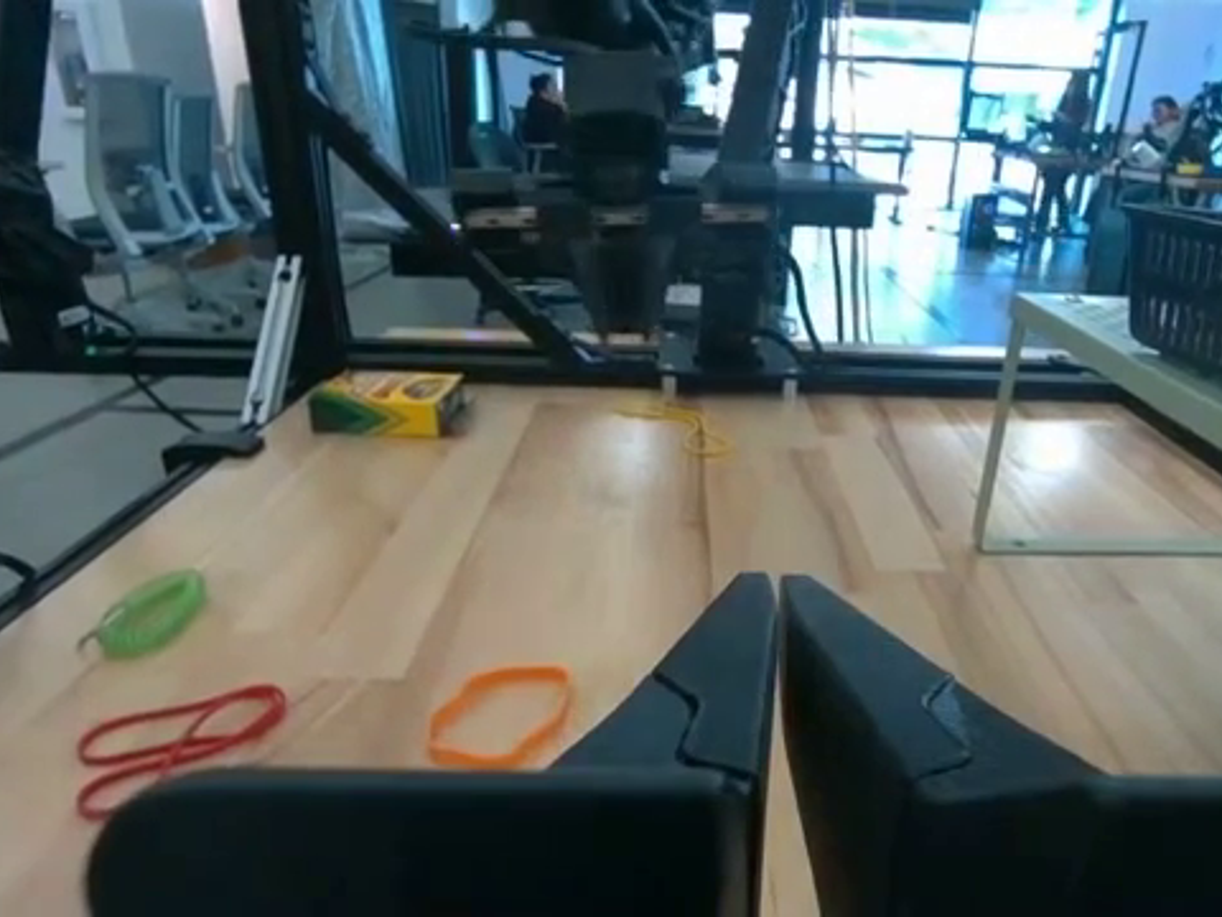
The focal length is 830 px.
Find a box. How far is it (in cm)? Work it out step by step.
Location: (362, 403)
Edge pixels: (309, 405), (467, 405)
Size in the image = 467 - 309 = 158 px
Real size: about 11.4 cm
Depth = focal length * real size / size in the image = 830 * 11.4 / 158 = 59.9 cm
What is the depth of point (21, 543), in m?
0.461
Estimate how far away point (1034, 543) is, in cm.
50.2
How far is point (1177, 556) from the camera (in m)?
0.496
